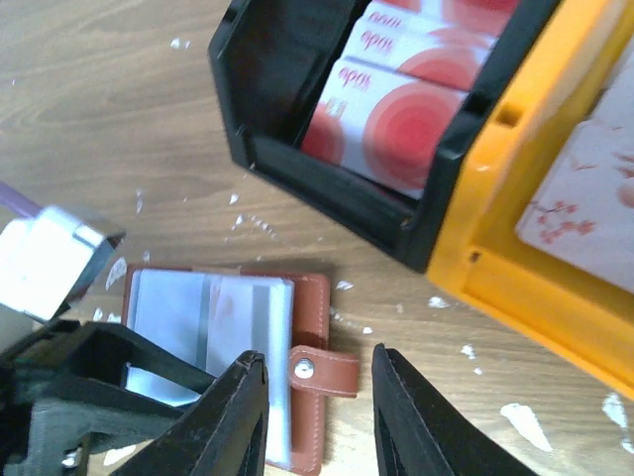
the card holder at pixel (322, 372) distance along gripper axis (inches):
2.8
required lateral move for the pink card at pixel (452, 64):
right
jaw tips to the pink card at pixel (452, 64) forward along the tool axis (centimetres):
13.8
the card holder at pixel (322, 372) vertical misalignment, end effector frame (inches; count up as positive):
-2.8
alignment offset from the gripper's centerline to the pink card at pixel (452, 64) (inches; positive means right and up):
[2.6, 2.6]
